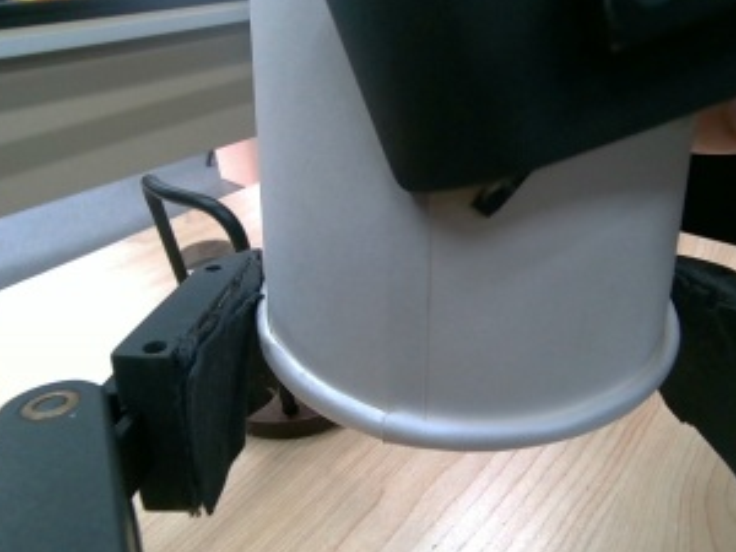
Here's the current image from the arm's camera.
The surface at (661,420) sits 26 centimetres from the camera.
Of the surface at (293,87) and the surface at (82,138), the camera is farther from the surface at (82,138).
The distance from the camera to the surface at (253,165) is 215 centimetres.
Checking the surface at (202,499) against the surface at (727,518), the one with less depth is the surface at (202,499).
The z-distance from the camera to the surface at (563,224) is 7 centimetres.
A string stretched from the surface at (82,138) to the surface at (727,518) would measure 157 centimetres.
